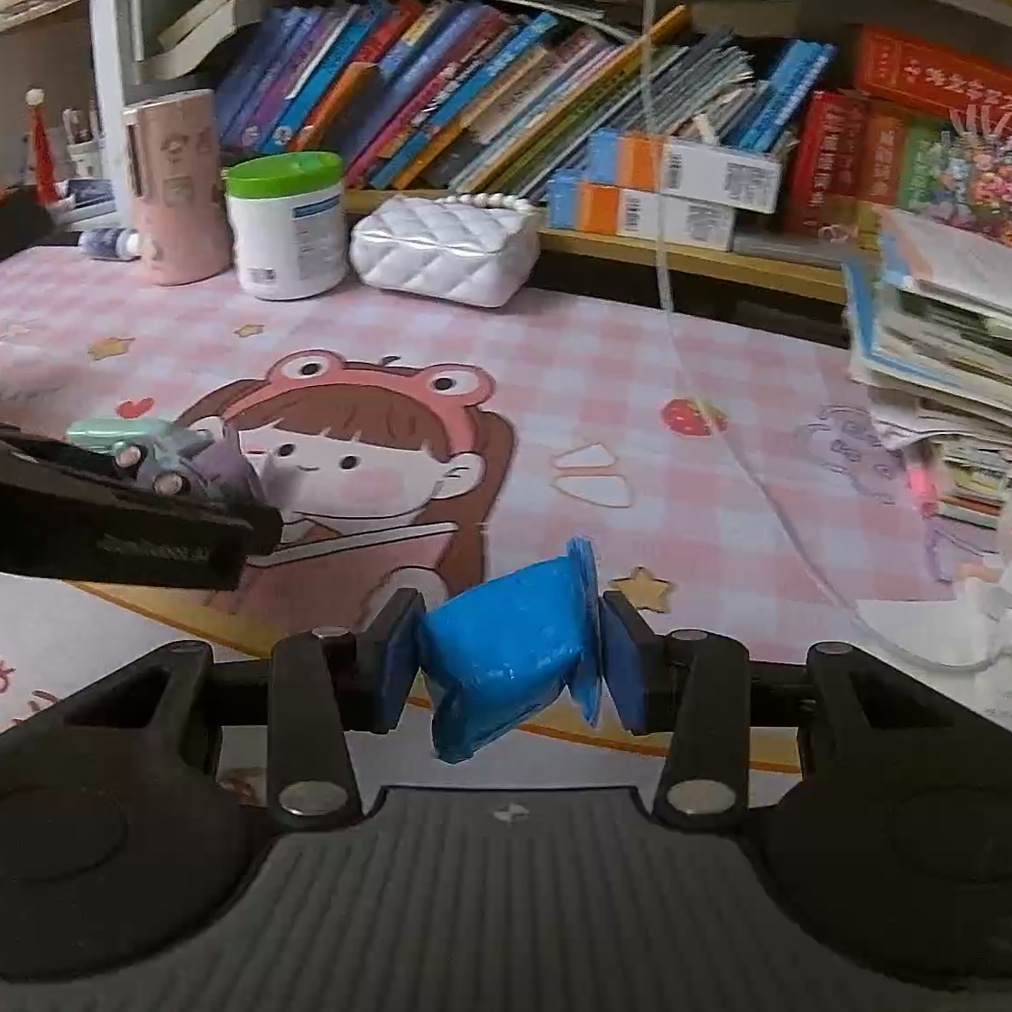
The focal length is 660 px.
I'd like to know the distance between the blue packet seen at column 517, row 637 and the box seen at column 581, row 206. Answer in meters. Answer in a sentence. The distance separating the blue packet seen at column 517, row 637 and the box seen at column 581, row 206 is roughly 0.439 m.
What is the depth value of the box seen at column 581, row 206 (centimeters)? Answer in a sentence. From where the picture was taken, the box seen at column 581, row 206 is about 49.2 cm away.
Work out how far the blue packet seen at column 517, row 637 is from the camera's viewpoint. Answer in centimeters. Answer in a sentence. The distance from the camera to the blue packet seen at column 517, row 637 is 12.0 cm.
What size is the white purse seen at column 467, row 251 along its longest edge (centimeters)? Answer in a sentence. At its longest, the white purse seen at column 467, row 251 measures roughly 13.7 cm.
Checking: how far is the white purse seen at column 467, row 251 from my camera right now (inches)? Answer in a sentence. From the viewpoint of this photo, the white purse seen at column 467, row 251 is 16.9 in away.
